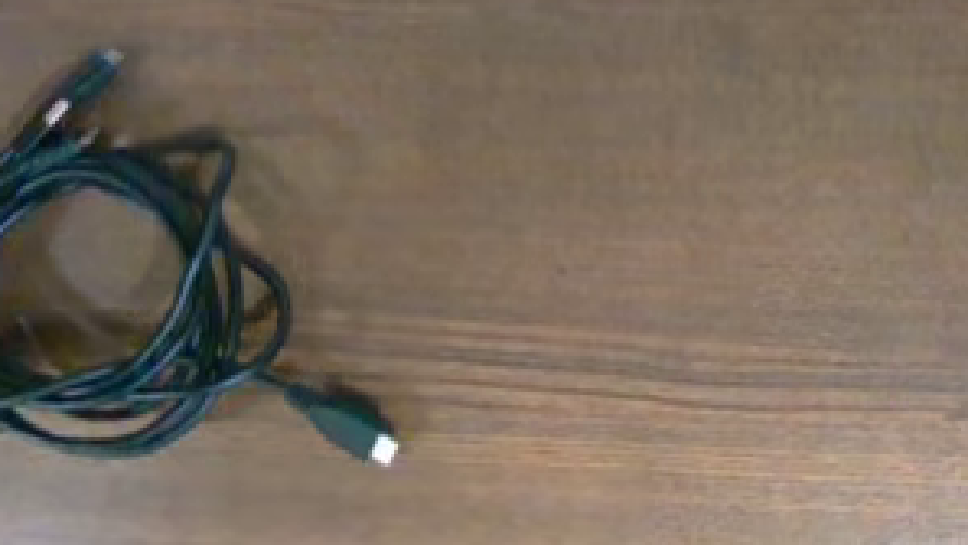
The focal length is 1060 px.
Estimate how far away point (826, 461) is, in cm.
44.2
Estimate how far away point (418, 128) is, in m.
0.47
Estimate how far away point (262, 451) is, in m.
0.46
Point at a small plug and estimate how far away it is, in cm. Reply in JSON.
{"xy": [340, 409], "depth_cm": 44.7}
